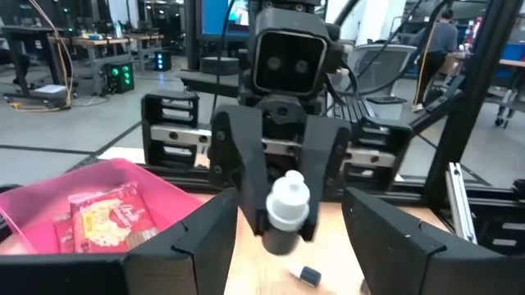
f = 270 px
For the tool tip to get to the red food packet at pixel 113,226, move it nine inches to the left, seven inches down and nine inches forward.
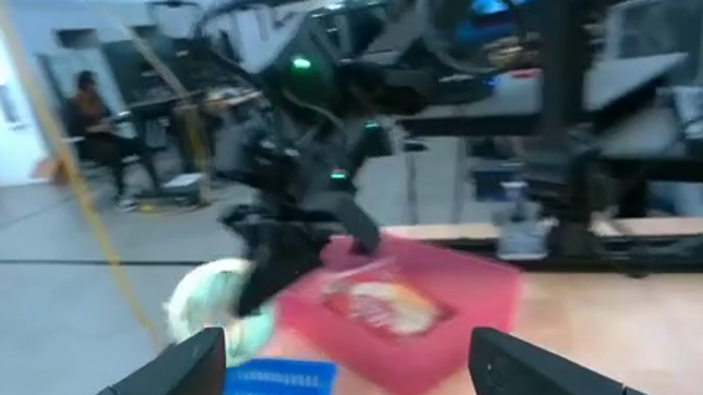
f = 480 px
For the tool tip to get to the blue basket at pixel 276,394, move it one inch to the left, nine inches down and eleven inches forward.
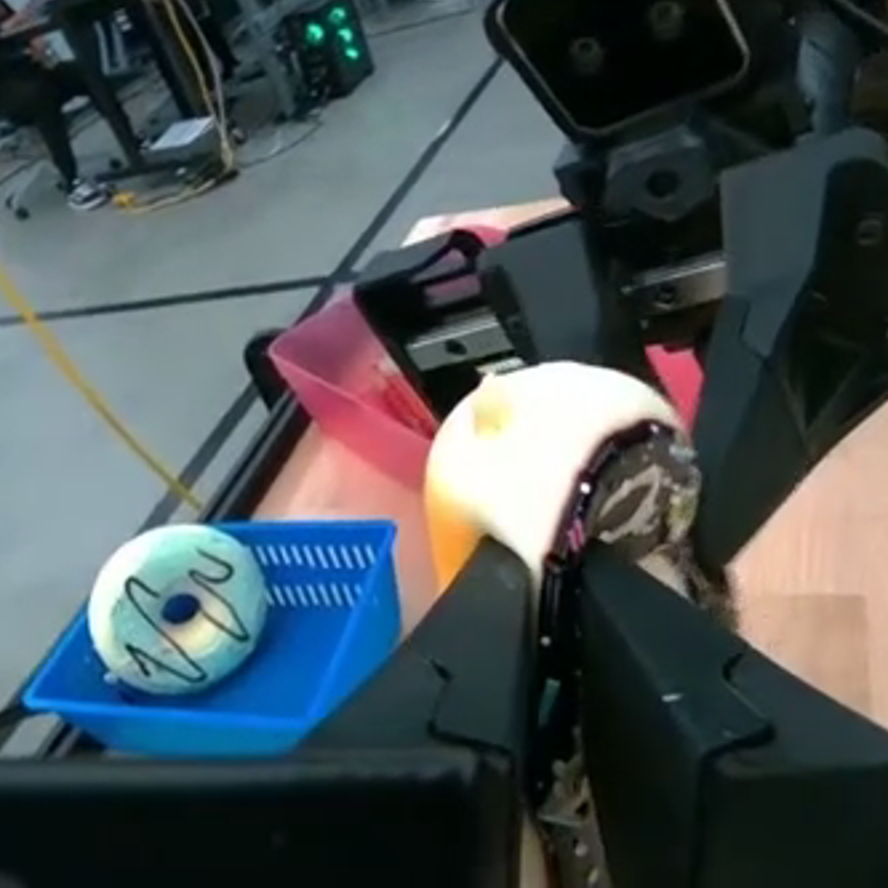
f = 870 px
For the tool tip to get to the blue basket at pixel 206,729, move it five inches to the left, seven inches down and eight inches forward.
